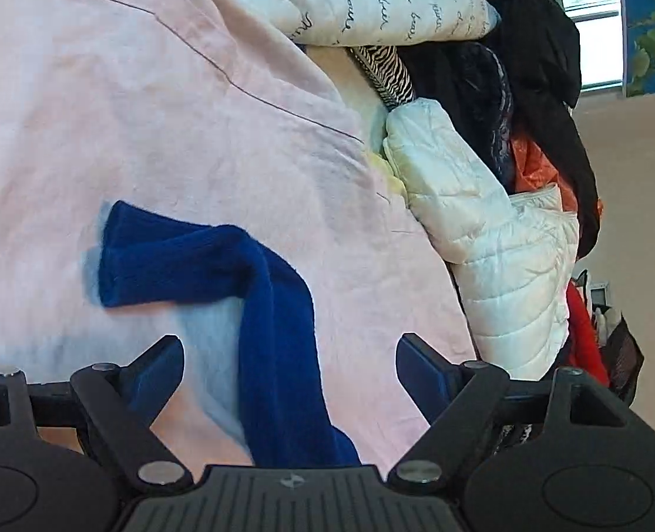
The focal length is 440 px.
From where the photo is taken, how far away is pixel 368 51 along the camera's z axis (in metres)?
0.485

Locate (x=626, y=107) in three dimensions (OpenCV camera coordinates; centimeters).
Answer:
(179.9, -88.8, 204.5)

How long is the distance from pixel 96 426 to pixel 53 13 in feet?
0.522

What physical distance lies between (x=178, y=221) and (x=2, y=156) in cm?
8.1

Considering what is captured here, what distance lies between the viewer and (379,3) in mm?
384

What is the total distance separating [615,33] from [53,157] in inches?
94.08

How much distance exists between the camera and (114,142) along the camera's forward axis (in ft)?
0.524

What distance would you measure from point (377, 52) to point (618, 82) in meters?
2.253

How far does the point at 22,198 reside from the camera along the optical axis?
0.410 feet

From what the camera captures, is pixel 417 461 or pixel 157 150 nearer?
pixel 417 461

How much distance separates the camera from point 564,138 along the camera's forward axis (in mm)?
728

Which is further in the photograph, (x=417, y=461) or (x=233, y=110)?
(x=233, y=110)

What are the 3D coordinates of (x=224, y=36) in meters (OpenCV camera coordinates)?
(-0.056, -0.127, 0.215)

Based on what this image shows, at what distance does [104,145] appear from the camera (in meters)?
0.155

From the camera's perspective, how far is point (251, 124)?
0.776 feet

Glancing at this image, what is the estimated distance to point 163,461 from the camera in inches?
2.47

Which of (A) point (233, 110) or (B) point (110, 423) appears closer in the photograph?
(B) point (110, 423)
